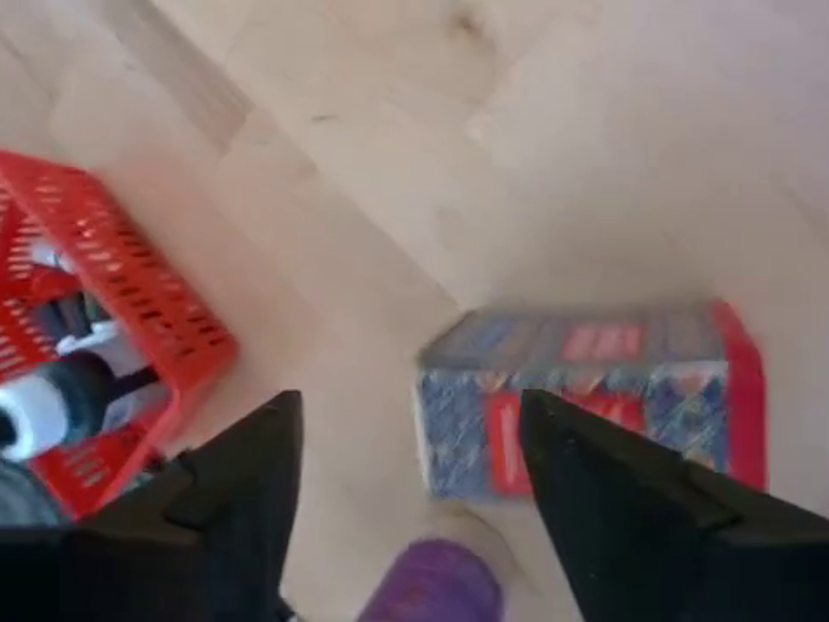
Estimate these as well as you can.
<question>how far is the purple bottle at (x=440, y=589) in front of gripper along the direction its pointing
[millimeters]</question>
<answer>45 mm</answer>
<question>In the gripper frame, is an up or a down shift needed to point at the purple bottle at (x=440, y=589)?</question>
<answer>down</answer>
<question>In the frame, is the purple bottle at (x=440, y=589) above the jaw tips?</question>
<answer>no</answer>
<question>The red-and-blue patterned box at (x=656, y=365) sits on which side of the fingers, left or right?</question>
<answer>right</answer>
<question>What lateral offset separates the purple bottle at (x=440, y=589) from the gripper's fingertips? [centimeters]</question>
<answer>right by 1.7 cm</answer>
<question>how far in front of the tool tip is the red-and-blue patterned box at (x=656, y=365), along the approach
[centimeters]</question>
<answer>1.7 cm</answer>
